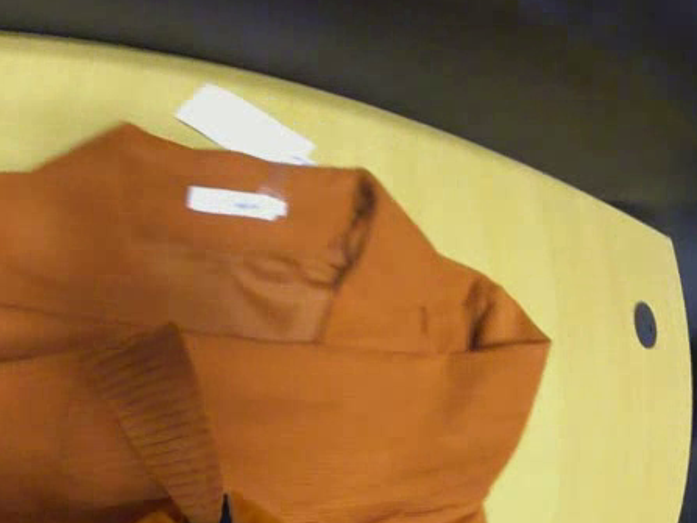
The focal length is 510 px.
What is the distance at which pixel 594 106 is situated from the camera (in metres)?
0.316

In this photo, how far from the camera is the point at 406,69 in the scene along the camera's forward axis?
0.304m

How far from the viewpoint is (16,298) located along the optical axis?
0.615ft

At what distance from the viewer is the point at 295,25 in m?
0.260

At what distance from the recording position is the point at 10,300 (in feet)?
0.610

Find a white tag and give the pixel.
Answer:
[240, 124]

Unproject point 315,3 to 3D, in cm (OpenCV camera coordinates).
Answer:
(-0.8, -15.8, 23.8)

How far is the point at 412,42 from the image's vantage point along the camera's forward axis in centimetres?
27.2

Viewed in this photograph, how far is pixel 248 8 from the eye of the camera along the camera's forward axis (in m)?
0.241

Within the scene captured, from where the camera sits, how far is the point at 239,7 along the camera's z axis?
239 mm

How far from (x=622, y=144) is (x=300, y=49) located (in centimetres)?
27.3

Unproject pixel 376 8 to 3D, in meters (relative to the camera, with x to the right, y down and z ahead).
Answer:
(0.025, -0.155, 0.241)
